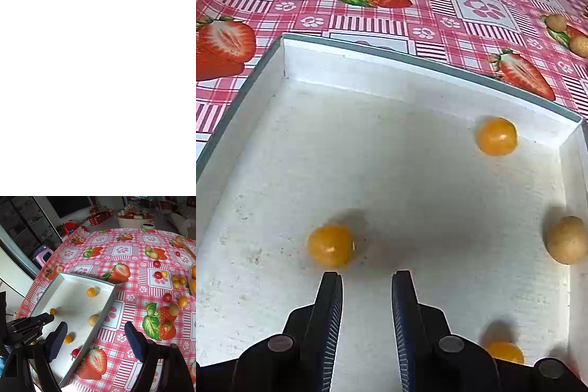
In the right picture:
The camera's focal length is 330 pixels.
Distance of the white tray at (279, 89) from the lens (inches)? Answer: Its depth is about 7.8 inches.
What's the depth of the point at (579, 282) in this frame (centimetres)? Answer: 16.1 centimetres.
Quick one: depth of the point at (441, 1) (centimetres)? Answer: Close to 30.6 centimetres.
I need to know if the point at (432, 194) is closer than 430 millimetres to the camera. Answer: yes
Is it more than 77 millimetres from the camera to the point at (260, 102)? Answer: yes
